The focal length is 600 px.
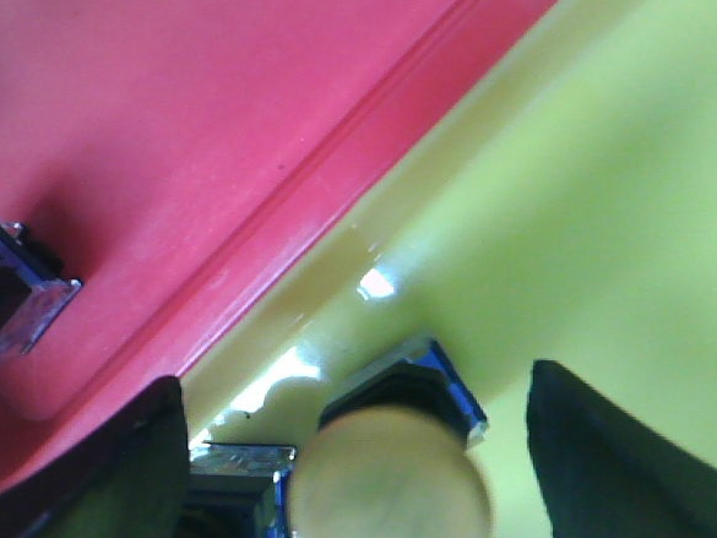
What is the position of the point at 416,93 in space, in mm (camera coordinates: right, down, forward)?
(14, -43, 148)

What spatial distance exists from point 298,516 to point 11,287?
106mm

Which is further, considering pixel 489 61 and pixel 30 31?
pixel 30 31

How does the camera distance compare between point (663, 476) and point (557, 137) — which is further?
point (557, 137)

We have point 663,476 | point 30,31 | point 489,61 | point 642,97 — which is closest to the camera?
point 663,476

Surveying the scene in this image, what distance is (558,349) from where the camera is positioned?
0.586 ft

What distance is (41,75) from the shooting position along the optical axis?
19.3 cm

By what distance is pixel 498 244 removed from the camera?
17.8 centimetres

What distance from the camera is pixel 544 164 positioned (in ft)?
0.57

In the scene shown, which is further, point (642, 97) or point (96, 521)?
point (642, 97)

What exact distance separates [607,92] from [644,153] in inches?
0.79

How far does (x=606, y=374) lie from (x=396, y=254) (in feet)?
0.23

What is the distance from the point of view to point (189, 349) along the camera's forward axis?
6.34 inches

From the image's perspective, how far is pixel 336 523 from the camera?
0.12 m

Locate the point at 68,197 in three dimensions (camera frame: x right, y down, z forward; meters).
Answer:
(-0.094, -0.023, 0.195)

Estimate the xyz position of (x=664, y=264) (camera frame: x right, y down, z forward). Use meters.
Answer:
(0.086, -0.001, 0.172)

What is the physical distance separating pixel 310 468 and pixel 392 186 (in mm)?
87

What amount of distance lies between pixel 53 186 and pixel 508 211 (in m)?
0.14

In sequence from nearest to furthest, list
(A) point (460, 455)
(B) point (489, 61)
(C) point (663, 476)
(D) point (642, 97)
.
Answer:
1. (C) point (663, 476)
2. (A) point (460, 455)
3. (B) point (489, 61)
4. (D) point (642, 97)

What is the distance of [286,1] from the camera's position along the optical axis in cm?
18.0

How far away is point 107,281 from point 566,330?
0.14 meters

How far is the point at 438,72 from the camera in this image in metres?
0.15

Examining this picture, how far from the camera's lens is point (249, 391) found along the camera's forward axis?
19.2 centimetres
